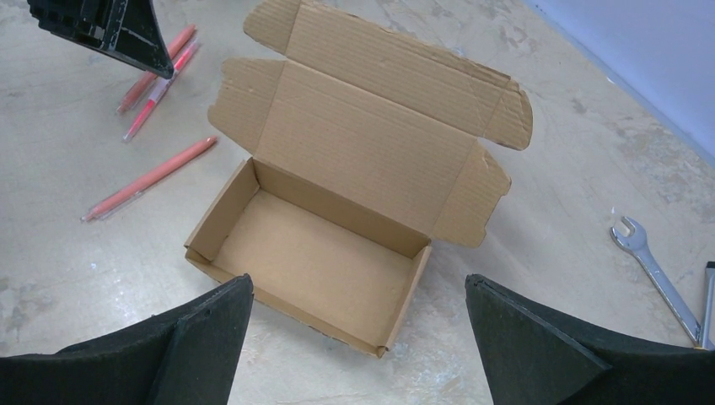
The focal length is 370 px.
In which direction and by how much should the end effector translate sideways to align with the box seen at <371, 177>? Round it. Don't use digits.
Right one centimetre
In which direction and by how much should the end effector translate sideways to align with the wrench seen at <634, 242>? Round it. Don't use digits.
Right twenty-eight centimetres
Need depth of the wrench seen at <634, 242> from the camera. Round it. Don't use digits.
Thirty-seven centimetres
